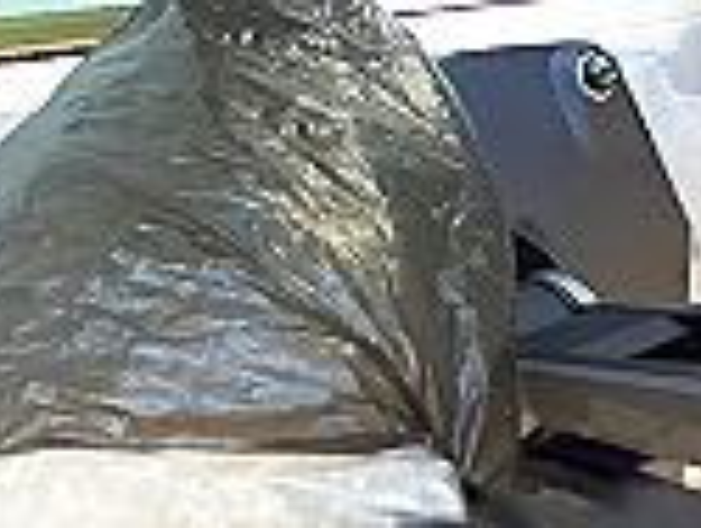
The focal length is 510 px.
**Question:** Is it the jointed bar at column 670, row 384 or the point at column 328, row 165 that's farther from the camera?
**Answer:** The jointed bar at column 670, row 384 sits farther back.

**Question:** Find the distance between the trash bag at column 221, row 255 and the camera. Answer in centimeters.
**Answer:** Roughly 13.3 cm.

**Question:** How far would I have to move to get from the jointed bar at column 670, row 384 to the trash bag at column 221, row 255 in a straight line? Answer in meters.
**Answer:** Approximately 0.156 m.

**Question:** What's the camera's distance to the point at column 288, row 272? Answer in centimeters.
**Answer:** It's about 13.0 cm away.

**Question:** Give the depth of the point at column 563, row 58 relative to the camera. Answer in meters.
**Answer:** Close to 0.563 m.

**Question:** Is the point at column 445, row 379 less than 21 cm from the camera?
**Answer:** yes

